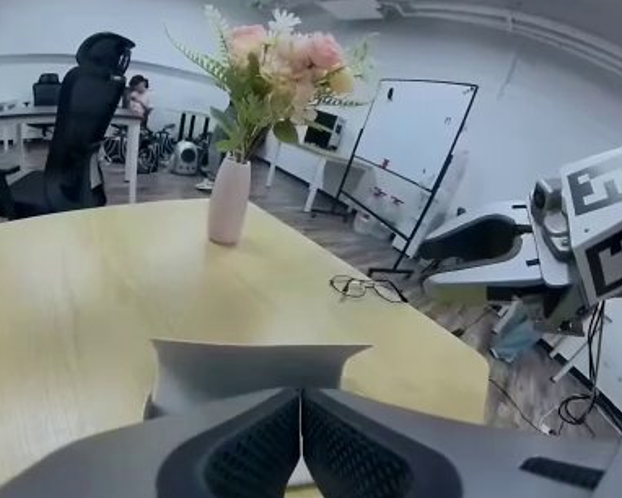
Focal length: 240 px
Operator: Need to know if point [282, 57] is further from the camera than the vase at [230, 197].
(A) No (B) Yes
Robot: A
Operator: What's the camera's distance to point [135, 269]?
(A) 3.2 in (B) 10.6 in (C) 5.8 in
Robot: B
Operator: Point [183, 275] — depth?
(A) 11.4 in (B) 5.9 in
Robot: A
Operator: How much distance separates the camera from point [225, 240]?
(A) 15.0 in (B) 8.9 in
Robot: A
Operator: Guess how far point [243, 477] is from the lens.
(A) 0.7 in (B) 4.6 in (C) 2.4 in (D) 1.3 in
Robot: C
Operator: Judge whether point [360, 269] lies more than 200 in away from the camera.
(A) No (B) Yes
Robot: A
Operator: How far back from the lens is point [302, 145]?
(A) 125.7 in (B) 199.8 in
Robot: A
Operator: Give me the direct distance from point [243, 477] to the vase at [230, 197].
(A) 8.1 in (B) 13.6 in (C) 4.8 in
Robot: B
